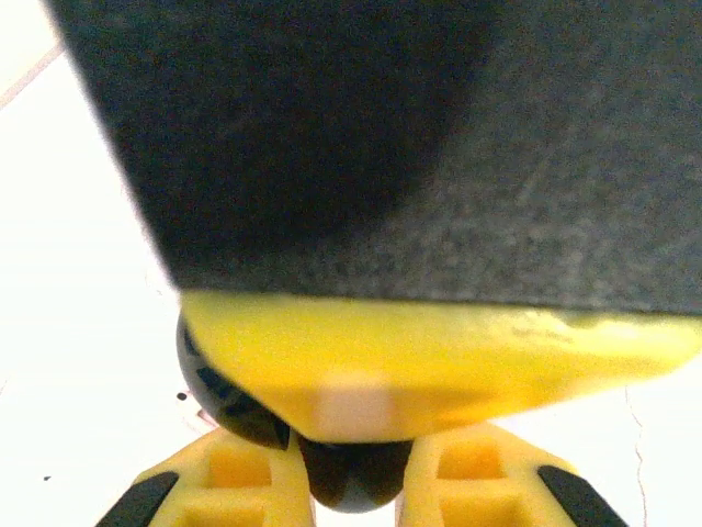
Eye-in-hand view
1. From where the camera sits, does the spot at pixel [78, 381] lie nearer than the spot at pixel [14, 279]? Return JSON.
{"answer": true}
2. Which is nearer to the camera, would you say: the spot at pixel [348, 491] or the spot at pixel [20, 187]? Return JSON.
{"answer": "spot at pixel [348, 491]"}
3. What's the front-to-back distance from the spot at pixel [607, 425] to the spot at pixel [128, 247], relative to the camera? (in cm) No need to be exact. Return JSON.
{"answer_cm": 13}
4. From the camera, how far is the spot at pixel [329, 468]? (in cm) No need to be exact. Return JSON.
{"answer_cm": 7}
